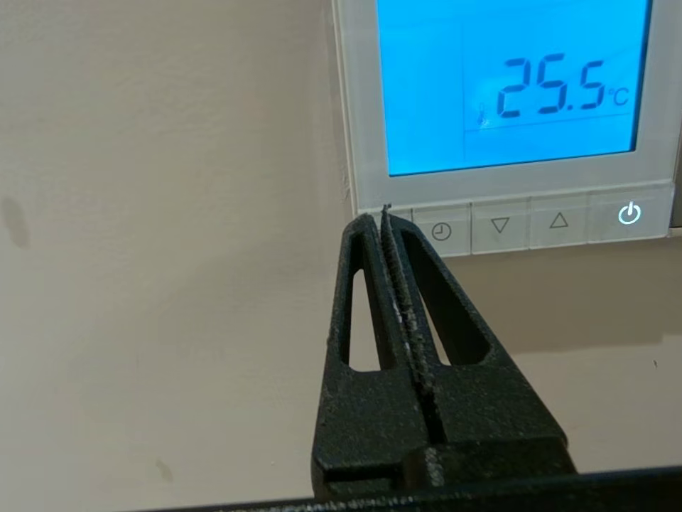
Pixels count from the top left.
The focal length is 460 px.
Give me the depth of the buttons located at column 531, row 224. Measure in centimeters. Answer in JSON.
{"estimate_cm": 12.4}
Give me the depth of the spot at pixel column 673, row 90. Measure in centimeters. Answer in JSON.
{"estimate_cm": 11.2}
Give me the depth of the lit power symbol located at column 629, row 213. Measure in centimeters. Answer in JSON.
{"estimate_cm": 12.2}
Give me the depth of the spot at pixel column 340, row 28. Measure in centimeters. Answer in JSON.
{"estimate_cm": 10.8}
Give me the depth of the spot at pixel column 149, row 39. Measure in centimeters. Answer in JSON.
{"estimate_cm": 12.1}
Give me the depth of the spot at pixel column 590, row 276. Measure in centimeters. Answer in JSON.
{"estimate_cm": 14.4}
